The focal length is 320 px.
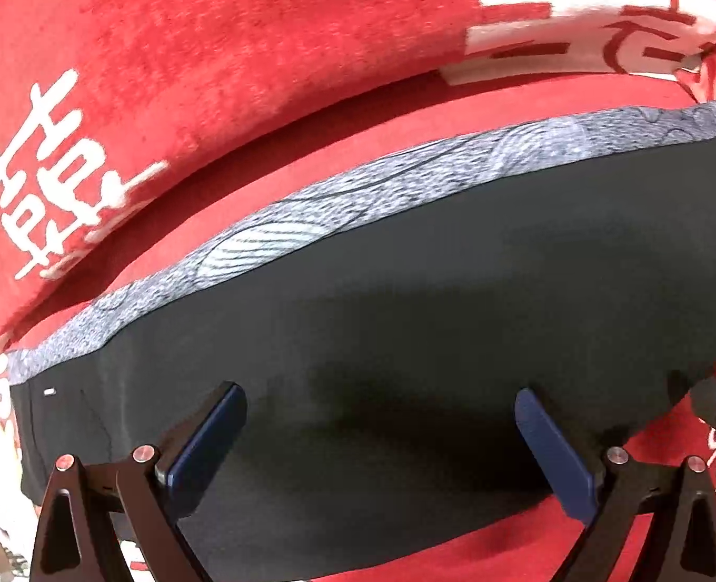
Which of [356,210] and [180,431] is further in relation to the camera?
[356,210]

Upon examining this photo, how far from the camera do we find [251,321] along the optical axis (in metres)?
0.161

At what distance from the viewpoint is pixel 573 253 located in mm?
133

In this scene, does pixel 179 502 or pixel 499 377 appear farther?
pixel 499 377

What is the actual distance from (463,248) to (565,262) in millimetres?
52

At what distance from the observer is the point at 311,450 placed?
0.444ft

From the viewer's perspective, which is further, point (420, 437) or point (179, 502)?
point (420, 437)

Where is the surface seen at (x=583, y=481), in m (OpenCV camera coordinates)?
(0.058, 0.050, 0.059)

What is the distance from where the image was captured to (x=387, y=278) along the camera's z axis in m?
0.150

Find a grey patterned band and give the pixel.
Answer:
(377, 185)

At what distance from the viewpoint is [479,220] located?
5.82 inches

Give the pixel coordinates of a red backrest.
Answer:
[166, 63]

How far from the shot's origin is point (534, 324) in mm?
128

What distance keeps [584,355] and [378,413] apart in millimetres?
97

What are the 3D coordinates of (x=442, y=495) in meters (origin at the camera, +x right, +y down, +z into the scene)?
(0.036, 0.090, 0.118)

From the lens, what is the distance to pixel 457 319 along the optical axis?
0.452ft

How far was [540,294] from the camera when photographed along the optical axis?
131 millimetres

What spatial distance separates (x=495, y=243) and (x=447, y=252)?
2.4 cm

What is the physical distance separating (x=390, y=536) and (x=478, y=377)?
85 millimetres
